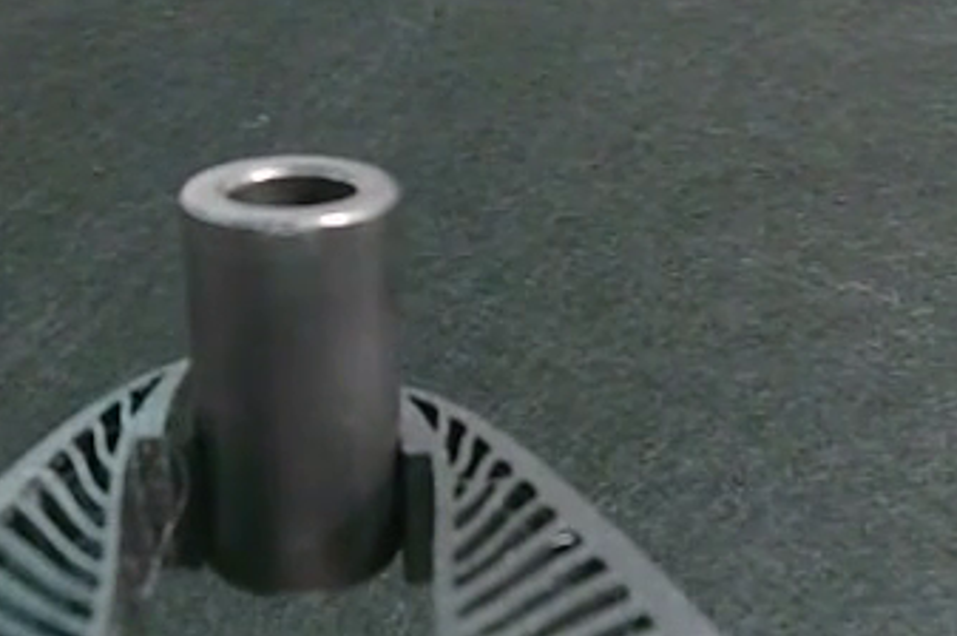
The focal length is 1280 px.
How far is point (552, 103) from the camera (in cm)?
34.1
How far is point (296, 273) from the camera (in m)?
0.112
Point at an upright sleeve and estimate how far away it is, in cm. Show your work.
Position in the image: (285, 325)
Edges: (188, 373), (398, 373)
Size in the image = 398 - 188 = 210 px
Physical size: about 2.0 cm
Depth = focal length * physical size / size in the image = 1280 * 2.0 / 210 = 12.2 cm
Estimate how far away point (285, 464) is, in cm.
11.8
